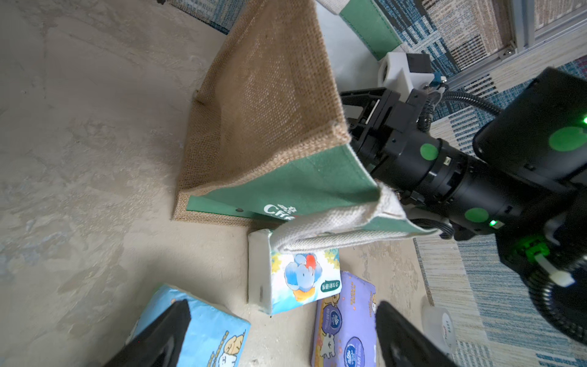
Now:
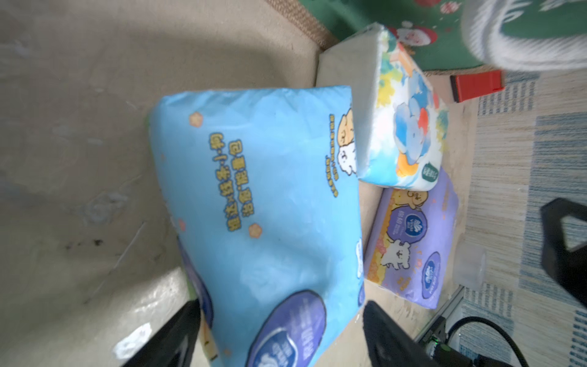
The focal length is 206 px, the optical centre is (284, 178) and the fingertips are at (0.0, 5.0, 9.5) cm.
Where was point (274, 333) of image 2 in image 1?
out of view
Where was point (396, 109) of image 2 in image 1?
[284, 269]
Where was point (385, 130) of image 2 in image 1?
[280, 284]
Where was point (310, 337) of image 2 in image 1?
out of view
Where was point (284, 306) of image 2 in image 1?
out of view
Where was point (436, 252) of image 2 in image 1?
[354, 337]
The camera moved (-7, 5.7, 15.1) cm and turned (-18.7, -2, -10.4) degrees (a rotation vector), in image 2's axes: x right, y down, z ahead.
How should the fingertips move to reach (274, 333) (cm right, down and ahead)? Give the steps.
Same point in image 1: out of view, so can't triangulate
Depth ≈ 8.3 cm
Right of the camera ≈ -0.4 cm
Down from the camera ≈ 5.9 cm
From the fingertips = (right, down, depth) - fingertips = (-0.4, 5.9, 8.3) - (0.0, 5.0, 9.5) = (-0.4, 0.9, -1.2) cm
Between the fingers? yes
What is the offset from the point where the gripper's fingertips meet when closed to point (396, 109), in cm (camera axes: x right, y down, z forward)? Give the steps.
Same point in image 1: (284, 269)
Lens distortion: small
Corrected for the turn = (284, 269) rotated by (18.7, 2, 10.4) degrees = (282, 196)
Disparity in x = 282 - 396 = -114 px
Pixels from centre = 282 - 284 = -2 px
Depth = (focal length × move right - pixels from centre × move ahead) / disparity = (206 × (-7) - (-2) × 15.1) / (-114) = (-1442 - (-30.2)) / (-114) = -1411.8 / (-114) = 12.4 cm
Right of the camera ≈ 6.8 cm
Down from the camera ≈ -3.9 cm
From the fingertips = (right, down, depth) - fingertips = (6.8, -3.9, 12.4) - (0.0, 5.0, 9.5) = (6.8, -8.9, 2.9) cm
Between the fingers? no
